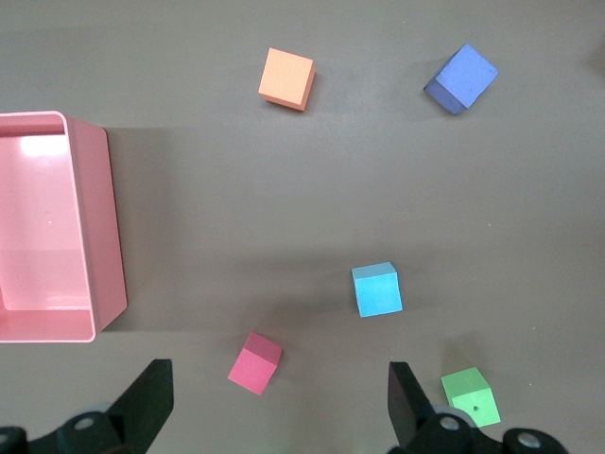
Counting the pink-red cube @ (255, 366) and the light blue block @ (376, 284), how many lie further left in the image than the light blue block @ (376, 284): none or one?
one
If this image were rotated 180 degrees, on which side of the pink-red cube @ (255, 366) would the light blue block @ (376, 284) be, right or left?
left
